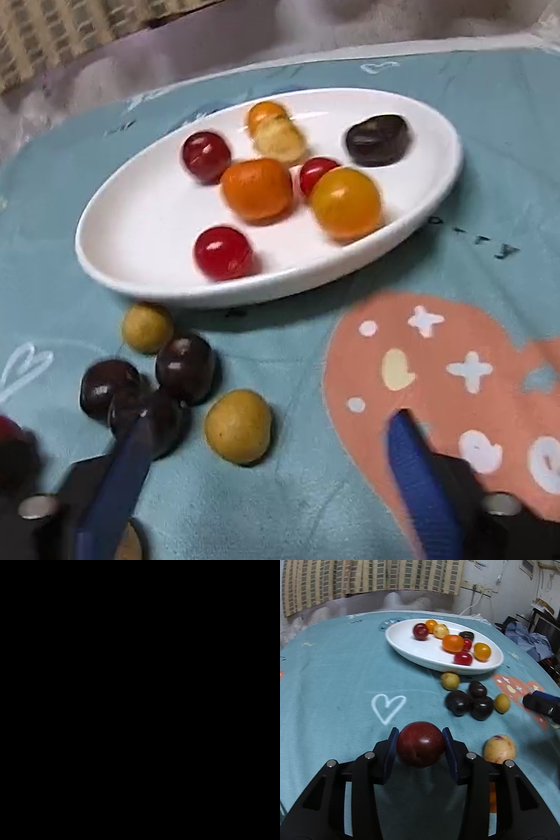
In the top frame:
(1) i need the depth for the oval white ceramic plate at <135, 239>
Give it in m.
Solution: 0.296 metres.
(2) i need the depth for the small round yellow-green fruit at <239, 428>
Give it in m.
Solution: 0.154 metres.
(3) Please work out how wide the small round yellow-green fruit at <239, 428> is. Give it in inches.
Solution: 1.1 inches.
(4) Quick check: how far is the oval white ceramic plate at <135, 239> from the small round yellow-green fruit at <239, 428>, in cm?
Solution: 18.8 centimetres.
